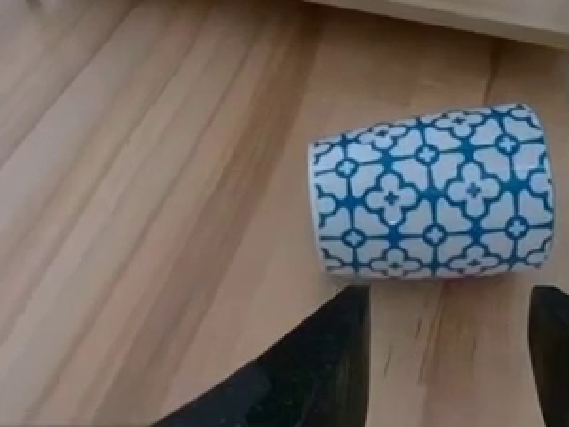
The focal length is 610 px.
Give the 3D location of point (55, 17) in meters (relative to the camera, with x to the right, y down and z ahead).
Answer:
(-0.154, -0.135, 0.458)

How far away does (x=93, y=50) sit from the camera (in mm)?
436

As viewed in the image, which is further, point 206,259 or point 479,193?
point 206,259

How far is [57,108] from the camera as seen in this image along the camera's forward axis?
403mm

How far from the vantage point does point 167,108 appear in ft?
1.312

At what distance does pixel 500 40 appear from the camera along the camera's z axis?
427 mm

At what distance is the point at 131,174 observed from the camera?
14.50 inches

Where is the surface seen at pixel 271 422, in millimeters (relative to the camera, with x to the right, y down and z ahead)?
(-1, 21, 62)

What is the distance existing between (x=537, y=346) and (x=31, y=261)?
295mm

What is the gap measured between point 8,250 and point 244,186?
0.403 ft

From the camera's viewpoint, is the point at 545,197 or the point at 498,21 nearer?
the point at 545,197

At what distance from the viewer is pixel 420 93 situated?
398mm

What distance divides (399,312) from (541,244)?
0.269ft

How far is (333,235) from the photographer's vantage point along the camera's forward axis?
271mm

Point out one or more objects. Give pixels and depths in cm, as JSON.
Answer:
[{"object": "blue-and-white patterned mug", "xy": [433, 193], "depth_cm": 25.7}]

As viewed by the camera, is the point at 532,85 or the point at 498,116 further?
the point at 532,85

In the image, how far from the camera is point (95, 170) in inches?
14.64

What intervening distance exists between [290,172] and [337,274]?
0.302 ft
